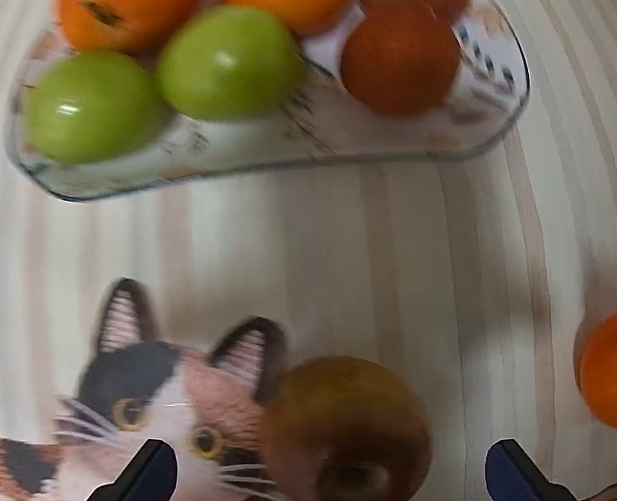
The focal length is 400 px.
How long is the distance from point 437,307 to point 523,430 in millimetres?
83

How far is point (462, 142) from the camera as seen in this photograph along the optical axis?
19.5cm

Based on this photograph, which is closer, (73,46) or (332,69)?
(73,46)

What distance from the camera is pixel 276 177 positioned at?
18.7 centimetres

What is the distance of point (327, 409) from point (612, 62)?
0.346 meters

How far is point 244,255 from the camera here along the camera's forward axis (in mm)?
179

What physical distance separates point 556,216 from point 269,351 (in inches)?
6.82

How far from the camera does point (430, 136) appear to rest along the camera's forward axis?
0.190 meters

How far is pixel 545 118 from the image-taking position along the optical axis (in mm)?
207

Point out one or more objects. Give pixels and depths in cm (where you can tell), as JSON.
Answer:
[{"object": "glass tray", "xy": [494, 105]}, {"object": "brownish apple", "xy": [349, 440], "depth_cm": 11.1}]

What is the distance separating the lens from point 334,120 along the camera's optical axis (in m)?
0.183

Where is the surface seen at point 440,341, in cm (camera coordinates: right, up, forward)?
(6.2, -4.2, 17.6)

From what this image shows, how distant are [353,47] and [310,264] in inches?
3.87

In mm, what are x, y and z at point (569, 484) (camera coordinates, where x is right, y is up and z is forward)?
(153, -128, 162)

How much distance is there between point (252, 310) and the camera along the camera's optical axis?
0.174 metres

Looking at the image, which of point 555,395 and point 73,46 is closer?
point 73,46

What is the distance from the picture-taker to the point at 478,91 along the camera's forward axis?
18.7 cm

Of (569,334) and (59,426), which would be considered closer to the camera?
(59,426)
